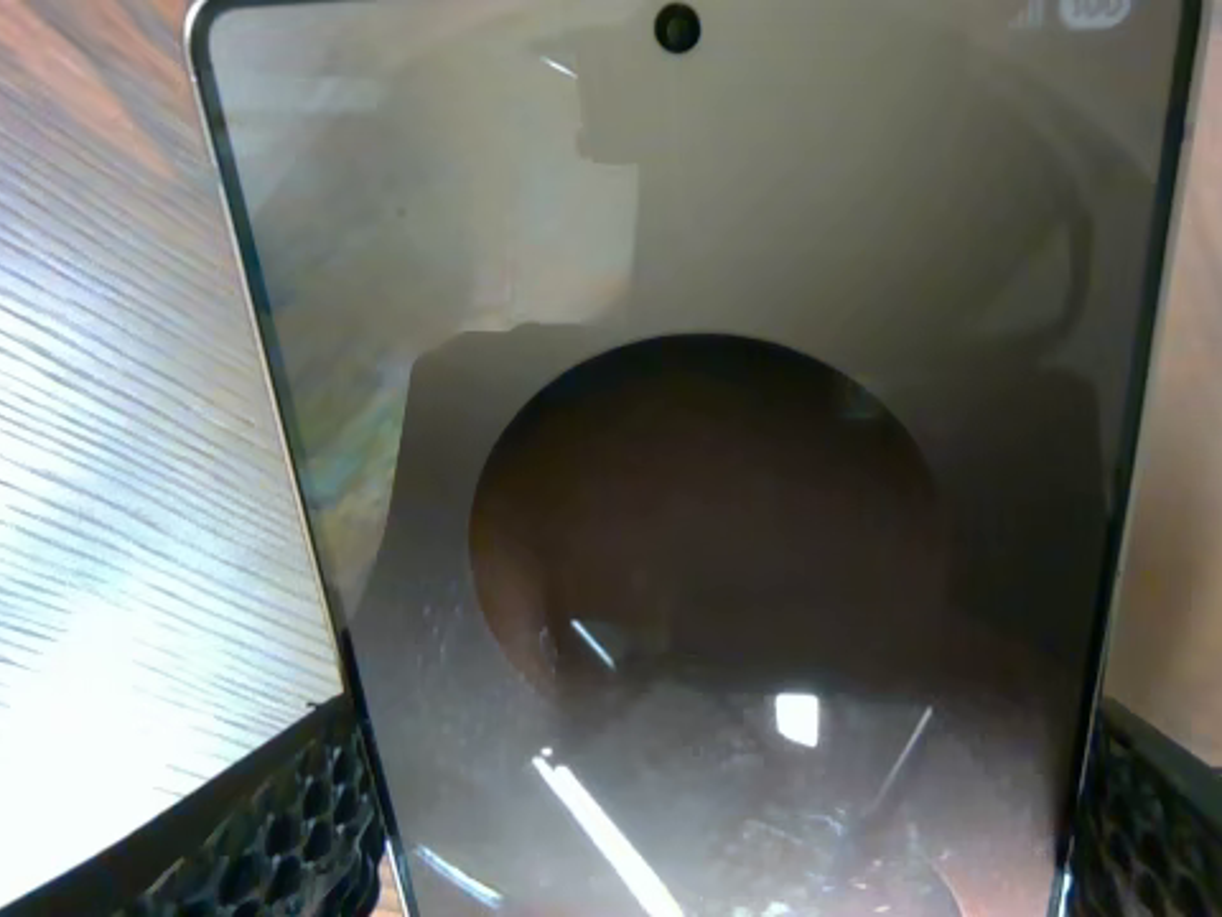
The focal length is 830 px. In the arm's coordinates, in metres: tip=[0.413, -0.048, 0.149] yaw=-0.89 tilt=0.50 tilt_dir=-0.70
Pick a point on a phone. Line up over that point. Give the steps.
Phone: pixel (706, 258)
Going straight down, the gripper lands at: (700, 752)
Gap right in the image ~ -0.002 m
Gap up in the image ~ 0.056 m
Image right, in the arm's axes = (cos(yaw), sin(yaw)) = (cos(-0.89), sin(-0.89)) = (0.629, -0.777)
Image up, in the arm's axes = (-sin(yaw), cos(yaw)) = (0.777, 0.629)
Move = gap right * image right + gap up * image up = -0.002 * (0.629, -0.777) + 0.056 * (0.777, 0.629) = (0.042, 0.037) m
Target = tip + move = (0.413, -0.048) + (0.042, 0.037) = (0.455, -0.011) m
Distance to move = sqrt(0.042**2 + 0.037**2) = 0.056 m
Lined up to begin with (within 0.02 m)? 0.056 >= 0.02, so no
